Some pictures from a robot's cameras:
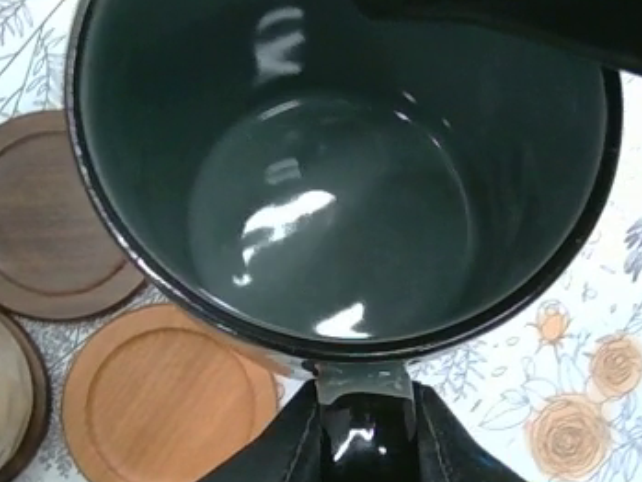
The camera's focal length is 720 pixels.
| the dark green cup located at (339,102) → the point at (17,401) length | 0.18 m |
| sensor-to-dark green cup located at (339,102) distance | 0.17 m |
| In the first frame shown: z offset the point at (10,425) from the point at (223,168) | 0.09 m |
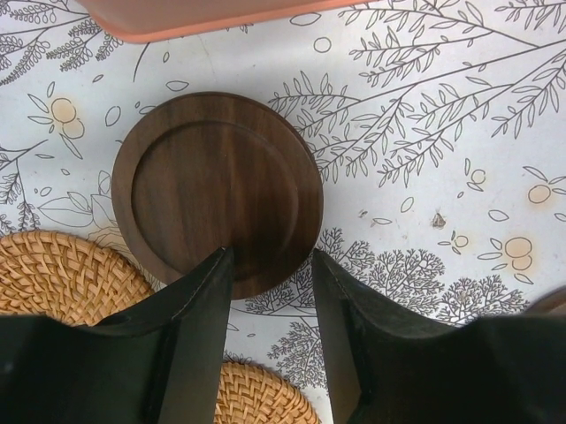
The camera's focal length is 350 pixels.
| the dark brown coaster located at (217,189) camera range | 0.14 m |
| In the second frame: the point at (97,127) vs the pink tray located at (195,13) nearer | the pink tray located at (195,13) |
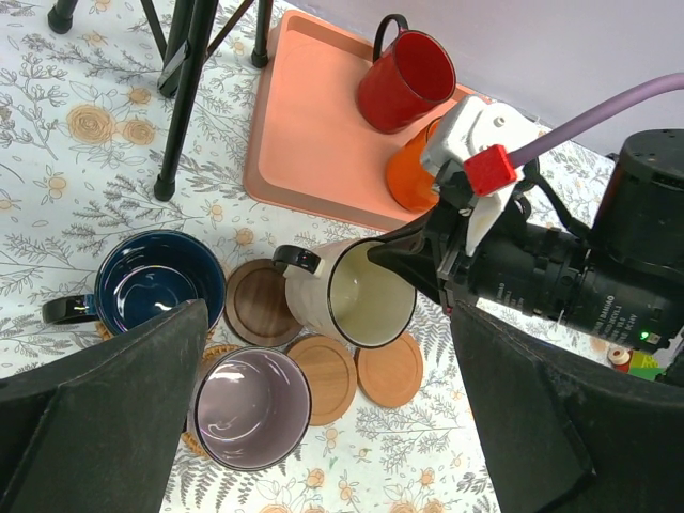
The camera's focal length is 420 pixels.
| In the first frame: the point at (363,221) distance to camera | 0.17 m |
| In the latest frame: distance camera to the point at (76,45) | 0.40 m |
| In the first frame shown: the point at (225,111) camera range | 0.16 m |
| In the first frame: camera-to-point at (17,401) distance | 0.27 m |
